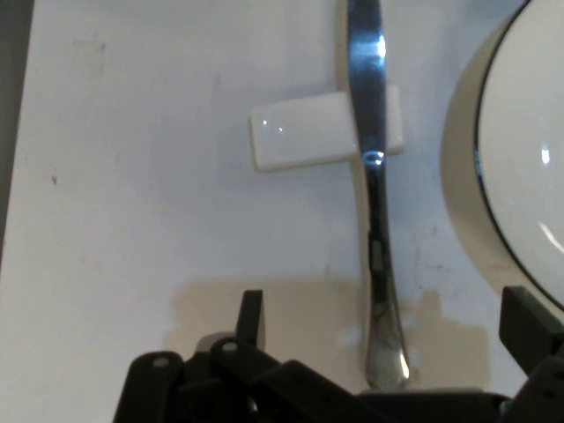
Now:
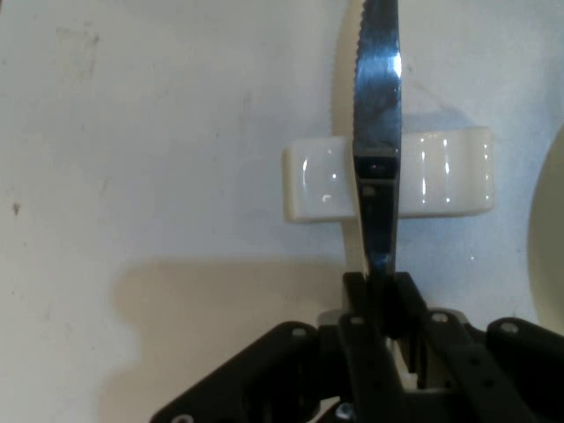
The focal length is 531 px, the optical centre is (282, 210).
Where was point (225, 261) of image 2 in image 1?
[212, 206]
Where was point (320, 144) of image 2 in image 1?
[272, 107]
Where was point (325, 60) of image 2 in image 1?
[276, 44]
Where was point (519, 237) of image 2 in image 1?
[433, 166]
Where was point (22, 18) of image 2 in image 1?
[46, 35]
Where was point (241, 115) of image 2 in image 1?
[215, 93]
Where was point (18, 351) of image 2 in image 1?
[64, 287]
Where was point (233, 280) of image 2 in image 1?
[220, 220]
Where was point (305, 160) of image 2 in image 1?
[264, 121]
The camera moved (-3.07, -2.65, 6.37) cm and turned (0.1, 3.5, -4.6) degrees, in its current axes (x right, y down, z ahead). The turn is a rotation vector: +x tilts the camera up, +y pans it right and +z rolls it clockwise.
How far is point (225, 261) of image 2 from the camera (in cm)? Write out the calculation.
Match in image 1: (212, 206)
Lens distortion: small
With the camera's turn undone = (212, 206) rotated by (-0.1, -3.5, 4.6) degrees = (179, 200)
Shift in y = 200 - 261 = -61 px
Pixels from centre = 200 - 210 = -10 px
Depth = (focal length * move down - pixels from centre * move ahead) / shift = (531 * (-2.65) - (-10) * 6.37) / (-61) = (-1407.15 - (-63.7)) / (-61) = -1343.45 / (-61) = 22.0 cm
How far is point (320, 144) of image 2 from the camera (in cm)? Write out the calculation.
Match in image 1: (272, 107)
Lens distortion: small
With the camera's turn undone = (272, 107) rotated by (-0.1, -3.5, 4.6) degrees = (248, 106)
Shift in x = 248 - 320 = -72 px
Pixels from centre = 248 - 282 = -34 px
Depth = (focal length * move right - pixels from centre * move ahead) / shift = (531 * (-3.07) - (-34) * 6.37) / (-72) = (-1630.17 - (-216.58)) / (-72) = -1413.59 / (-72) = 19.6 cm
